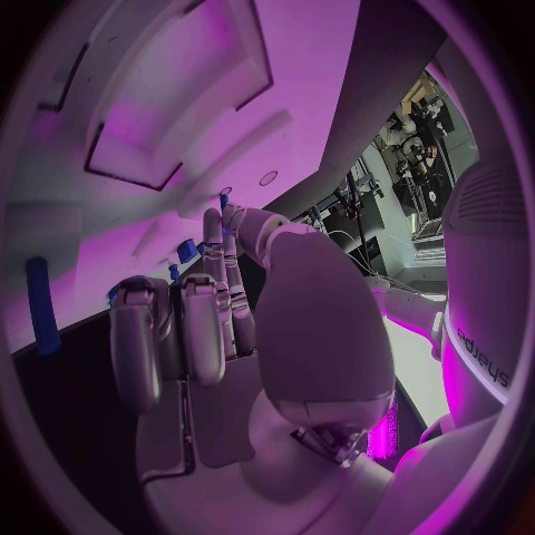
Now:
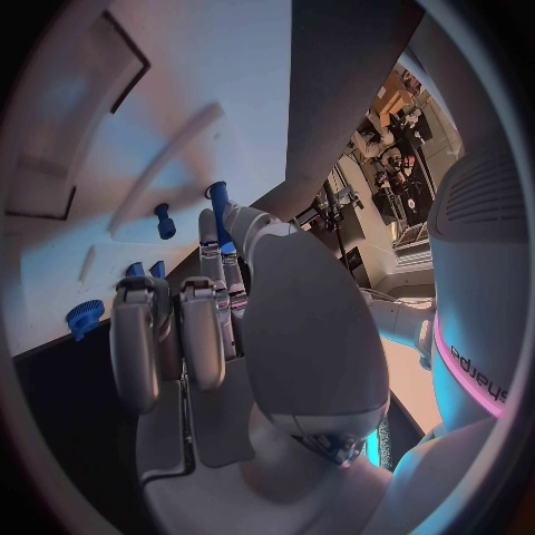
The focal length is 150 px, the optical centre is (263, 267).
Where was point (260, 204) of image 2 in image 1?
[292, 192]
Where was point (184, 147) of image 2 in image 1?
[258, 142]
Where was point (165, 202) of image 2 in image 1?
[230, 186]
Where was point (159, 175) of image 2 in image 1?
[234, 162]
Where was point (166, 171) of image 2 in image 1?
[240, 159]
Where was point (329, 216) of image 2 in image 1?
[350, 204]
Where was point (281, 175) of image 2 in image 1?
[316, 166]
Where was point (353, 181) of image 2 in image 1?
[374, 168]
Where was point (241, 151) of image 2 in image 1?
[293, 146]
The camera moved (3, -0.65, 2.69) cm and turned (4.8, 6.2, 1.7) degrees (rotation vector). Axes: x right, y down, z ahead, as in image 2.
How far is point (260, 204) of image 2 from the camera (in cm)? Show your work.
Same point in image 1: (292, 192)
Lens distortion: too large to triangulate
Estimated depth: about 25.4 cm
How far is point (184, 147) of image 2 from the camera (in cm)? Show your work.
Same point in image 1: (258, 142)
Lens distortion: too large to triangulate
Estimated depth: about 6.9 cm
